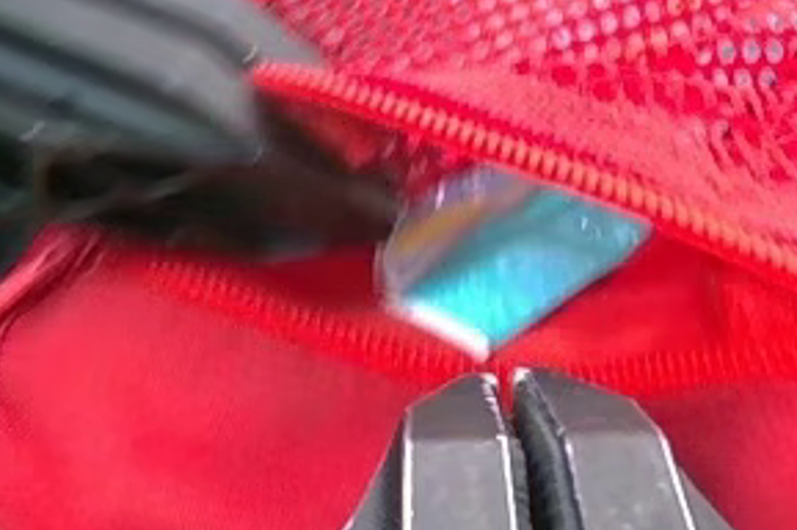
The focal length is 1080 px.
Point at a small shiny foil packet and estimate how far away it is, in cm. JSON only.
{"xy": [503, 252], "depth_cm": 13.1}
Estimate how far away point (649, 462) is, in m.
0.073
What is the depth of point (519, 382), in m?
0.088
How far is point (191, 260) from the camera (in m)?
0.141
